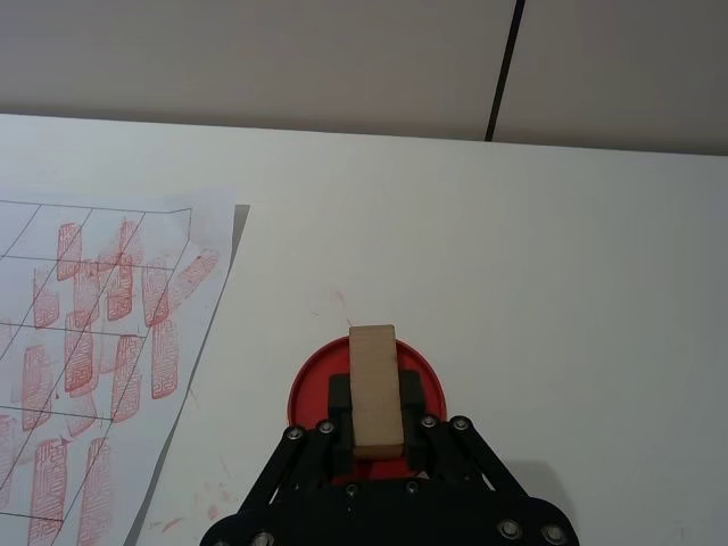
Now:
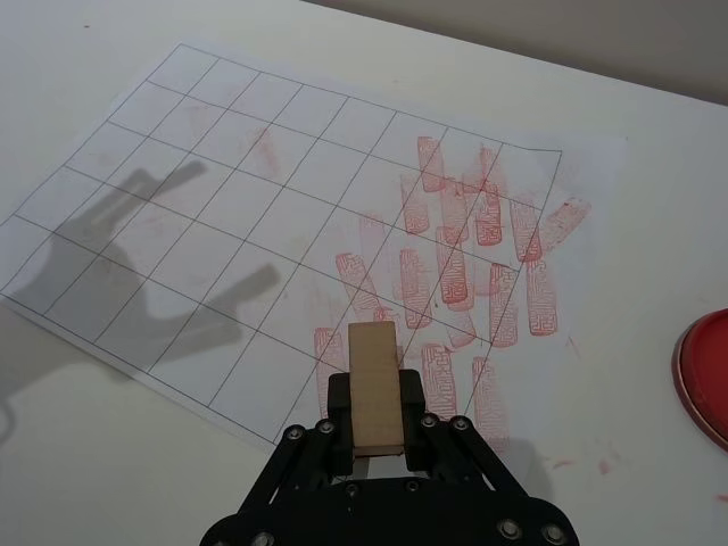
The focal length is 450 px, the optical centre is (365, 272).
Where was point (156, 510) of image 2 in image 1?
out of view
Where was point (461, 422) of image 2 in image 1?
on the gripper
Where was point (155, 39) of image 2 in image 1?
out of view
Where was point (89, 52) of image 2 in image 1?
out of view
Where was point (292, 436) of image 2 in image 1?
on the gripper
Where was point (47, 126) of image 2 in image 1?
out of view
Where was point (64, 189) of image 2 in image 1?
out of view
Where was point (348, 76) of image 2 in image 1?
out of view
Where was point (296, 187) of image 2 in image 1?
out of view
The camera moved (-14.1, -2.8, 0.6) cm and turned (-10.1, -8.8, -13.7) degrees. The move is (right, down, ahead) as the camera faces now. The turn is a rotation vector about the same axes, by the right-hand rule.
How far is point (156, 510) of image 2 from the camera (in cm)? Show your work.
Same point in image 1: out of view, so can't triangulate
Depth by eye: about 18.4 cm
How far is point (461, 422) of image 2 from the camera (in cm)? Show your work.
Same point in image 1: it moves with the camera, so can't triangulate
Depth by eye: about 15.0 cm
